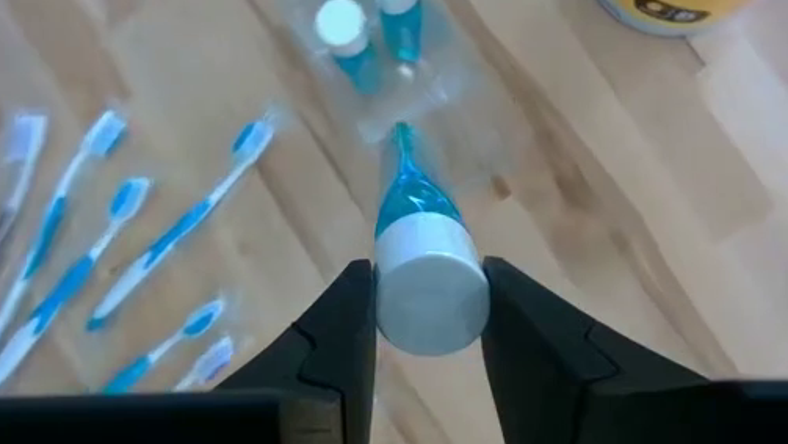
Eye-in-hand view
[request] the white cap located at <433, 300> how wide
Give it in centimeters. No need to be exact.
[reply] 2 cm
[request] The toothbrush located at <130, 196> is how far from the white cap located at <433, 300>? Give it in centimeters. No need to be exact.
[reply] 30 cm
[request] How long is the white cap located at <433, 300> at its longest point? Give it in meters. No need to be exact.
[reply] 0.03 m
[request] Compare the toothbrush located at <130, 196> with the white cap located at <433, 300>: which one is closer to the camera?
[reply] The white cap
